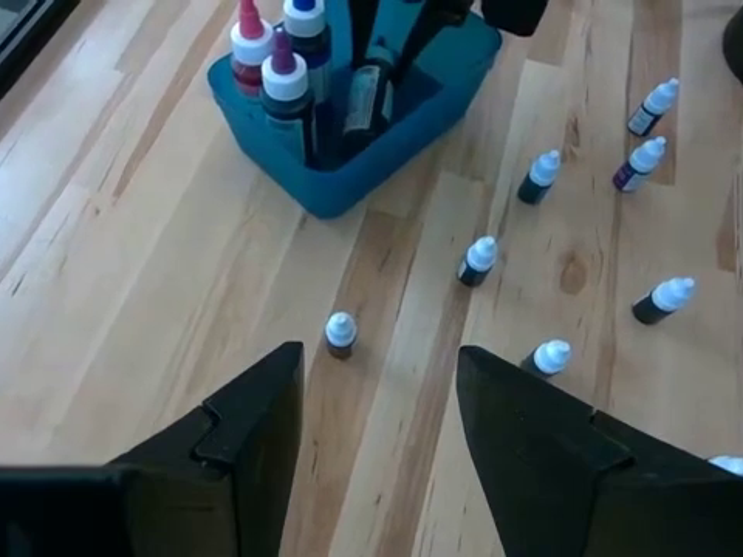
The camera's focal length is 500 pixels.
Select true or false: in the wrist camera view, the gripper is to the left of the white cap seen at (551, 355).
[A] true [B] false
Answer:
A
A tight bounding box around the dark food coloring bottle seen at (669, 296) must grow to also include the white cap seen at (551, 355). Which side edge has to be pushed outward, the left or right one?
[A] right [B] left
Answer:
B
